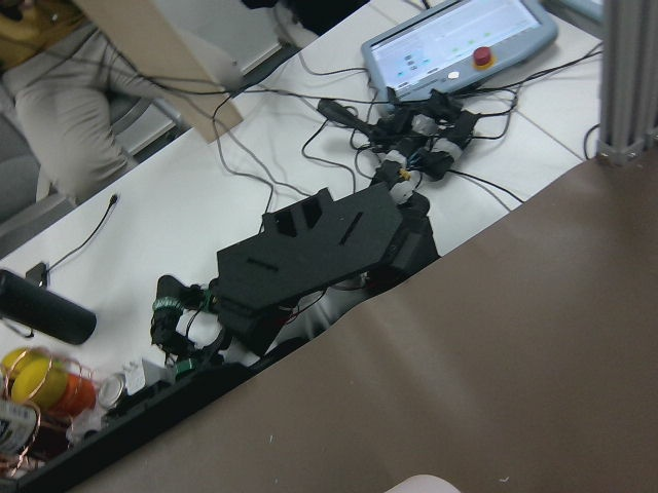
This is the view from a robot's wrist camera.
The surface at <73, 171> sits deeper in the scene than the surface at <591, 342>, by 28.2 in.
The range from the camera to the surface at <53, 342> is 34.5 in.
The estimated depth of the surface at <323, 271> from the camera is 22.0 in.
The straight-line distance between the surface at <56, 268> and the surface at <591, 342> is 38.5 in.
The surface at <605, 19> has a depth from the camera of 15.5 in.
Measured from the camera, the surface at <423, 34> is 34.1 in away.
